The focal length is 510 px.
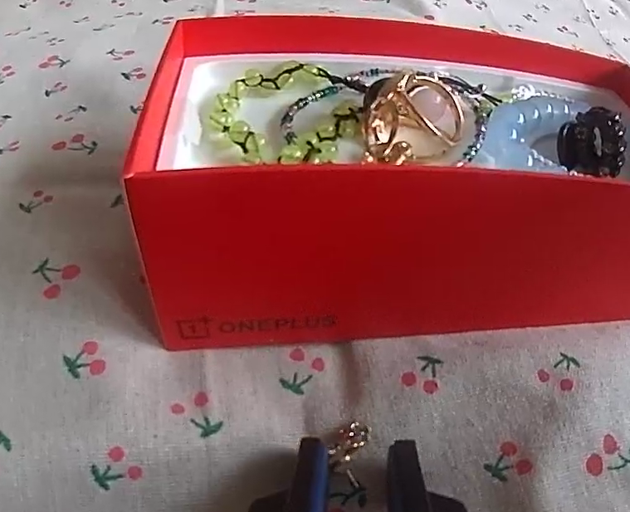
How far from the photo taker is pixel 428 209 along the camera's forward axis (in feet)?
0.351

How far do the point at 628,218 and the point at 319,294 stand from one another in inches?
3.22

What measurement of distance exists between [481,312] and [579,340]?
0.035 metres

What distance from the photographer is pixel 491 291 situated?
0.128 m

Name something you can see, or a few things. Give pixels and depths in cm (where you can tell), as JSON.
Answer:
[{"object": "red box", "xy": [425, 256], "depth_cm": 11.6}, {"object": "gold ornament", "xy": [414, 119], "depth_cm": 13.9}, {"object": "pale blue ring", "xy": [513, 136]}, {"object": "black clip", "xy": [591, 138], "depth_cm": 14.4}, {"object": "small gold earring", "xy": [349, 444], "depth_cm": 11.6}]

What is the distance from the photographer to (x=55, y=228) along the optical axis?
15.0 centimetres

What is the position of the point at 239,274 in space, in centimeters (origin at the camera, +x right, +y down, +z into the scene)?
(-1.7, 0.4, 11.4)

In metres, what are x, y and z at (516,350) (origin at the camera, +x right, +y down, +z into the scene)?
(0.057, 0.026, 0.134)

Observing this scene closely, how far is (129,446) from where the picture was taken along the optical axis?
107mm

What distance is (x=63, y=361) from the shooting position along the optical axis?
0.389 ft

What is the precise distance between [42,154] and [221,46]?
0.080 metres

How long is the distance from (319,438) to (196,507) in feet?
0.111

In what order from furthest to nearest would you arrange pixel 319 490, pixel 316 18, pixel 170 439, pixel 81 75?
pixel 81 75 → pixel 316 18 → pixel 170 439 → pixel 319 490

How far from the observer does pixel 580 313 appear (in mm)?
139

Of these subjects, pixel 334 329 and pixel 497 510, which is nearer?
pixel 497 510

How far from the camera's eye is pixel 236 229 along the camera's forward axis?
0.105m

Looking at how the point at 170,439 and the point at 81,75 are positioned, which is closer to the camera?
the point at 170,439

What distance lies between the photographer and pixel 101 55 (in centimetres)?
23.2
